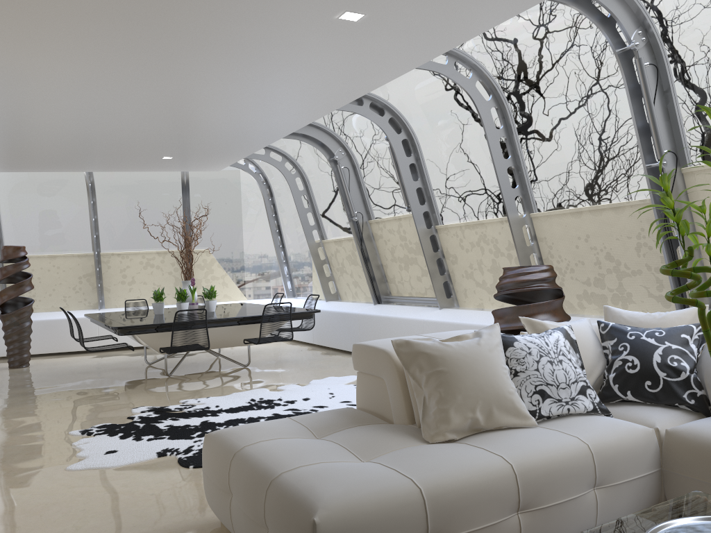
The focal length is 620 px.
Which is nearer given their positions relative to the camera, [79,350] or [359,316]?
[359,316]

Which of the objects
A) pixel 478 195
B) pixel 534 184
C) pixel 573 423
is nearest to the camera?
pixel 573 423

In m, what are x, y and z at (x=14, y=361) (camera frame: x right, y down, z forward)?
(-5.04, 1.41, 9.10)

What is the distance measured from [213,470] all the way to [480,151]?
4.53 m

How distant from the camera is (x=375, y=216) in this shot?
859cm

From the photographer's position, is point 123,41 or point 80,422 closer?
point 123,41

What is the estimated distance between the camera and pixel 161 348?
697cm

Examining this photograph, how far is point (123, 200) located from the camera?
10710 mm

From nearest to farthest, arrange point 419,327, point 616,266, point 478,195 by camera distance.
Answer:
point 616,266
point 478,195
point 419,327

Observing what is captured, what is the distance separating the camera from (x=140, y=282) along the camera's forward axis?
11.1 meters

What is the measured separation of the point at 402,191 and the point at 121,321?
368 centimetres

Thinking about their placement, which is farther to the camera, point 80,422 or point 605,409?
point 80,422

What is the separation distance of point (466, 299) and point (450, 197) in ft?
4.08

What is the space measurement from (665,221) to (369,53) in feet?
8.49

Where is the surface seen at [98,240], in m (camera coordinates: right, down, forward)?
(-4.48, -0.45, 10.76)

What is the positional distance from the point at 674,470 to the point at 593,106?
3255 millimetres

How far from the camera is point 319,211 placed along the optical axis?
9982mm

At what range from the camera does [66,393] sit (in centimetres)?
695

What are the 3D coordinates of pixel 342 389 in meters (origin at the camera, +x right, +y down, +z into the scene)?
(-0.13, 1.29, 6.43)

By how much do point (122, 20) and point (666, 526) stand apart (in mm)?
3896

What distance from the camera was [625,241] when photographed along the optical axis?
5236mm

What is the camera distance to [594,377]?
3.42 metres

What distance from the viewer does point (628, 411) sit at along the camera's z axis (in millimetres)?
3202
